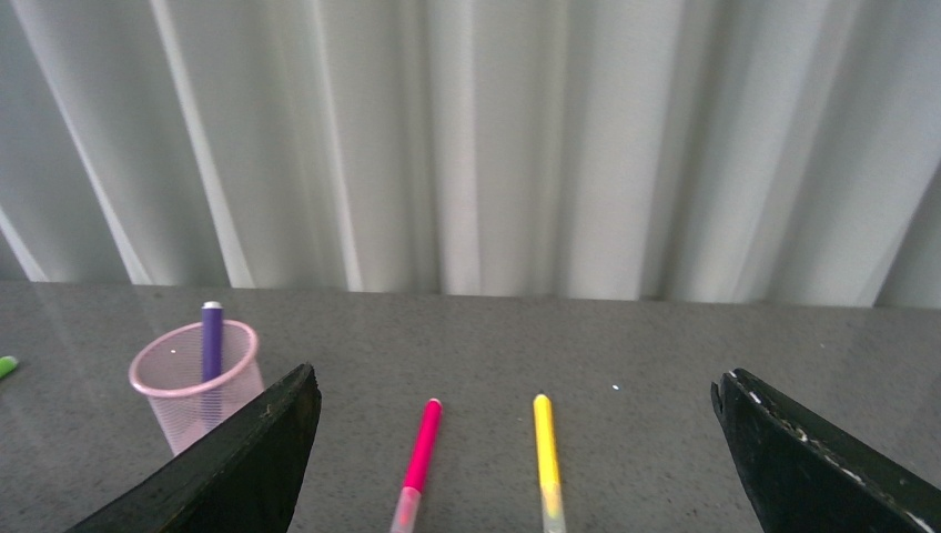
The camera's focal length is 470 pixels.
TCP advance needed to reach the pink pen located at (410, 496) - 14.9 cm
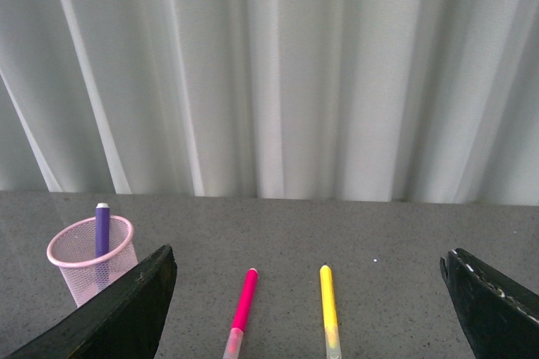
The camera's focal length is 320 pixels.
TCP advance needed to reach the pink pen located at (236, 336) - 14.6 cm
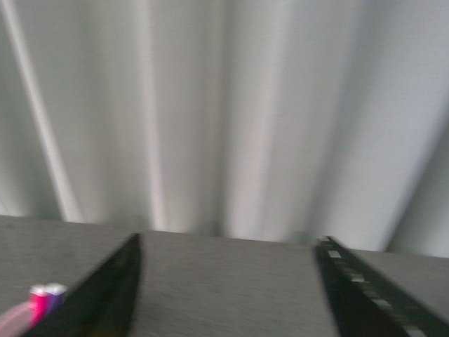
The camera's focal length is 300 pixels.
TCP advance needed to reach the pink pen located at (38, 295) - 10.9 cm
